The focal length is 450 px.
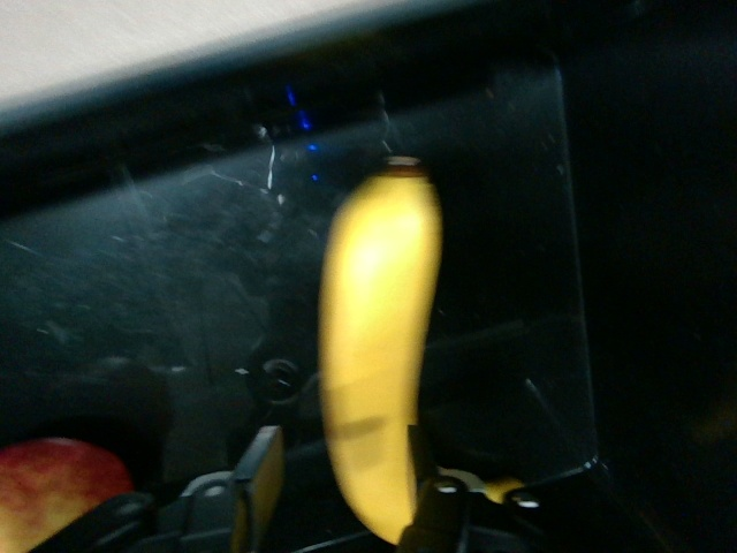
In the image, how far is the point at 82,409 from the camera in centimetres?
20.2

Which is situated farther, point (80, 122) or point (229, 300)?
point (229, 300)

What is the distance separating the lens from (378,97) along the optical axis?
0.553 ft

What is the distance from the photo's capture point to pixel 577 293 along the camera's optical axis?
8.07 inches

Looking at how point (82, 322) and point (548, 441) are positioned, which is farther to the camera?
point (548, 441)

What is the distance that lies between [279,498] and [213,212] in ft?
0.48

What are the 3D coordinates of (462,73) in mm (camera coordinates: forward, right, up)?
(169, 34, 79)

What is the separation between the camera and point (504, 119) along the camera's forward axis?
176 mm

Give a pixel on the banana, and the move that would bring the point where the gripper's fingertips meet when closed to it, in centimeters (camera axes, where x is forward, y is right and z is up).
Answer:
(379, 346), offset (0.4, 1.3, 3.8)

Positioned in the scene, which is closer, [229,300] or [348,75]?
[348,75]

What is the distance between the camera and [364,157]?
0.577 ft

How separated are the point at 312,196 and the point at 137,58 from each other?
3.15 inches

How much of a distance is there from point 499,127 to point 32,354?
8.68 inches

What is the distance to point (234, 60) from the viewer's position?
0.14 m

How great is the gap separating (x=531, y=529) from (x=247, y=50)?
5.83 inches

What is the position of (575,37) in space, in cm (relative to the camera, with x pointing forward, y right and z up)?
(16.1, 7.4, 8.9)

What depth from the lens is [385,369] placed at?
0.563ft

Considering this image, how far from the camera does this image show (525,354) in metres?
0.21
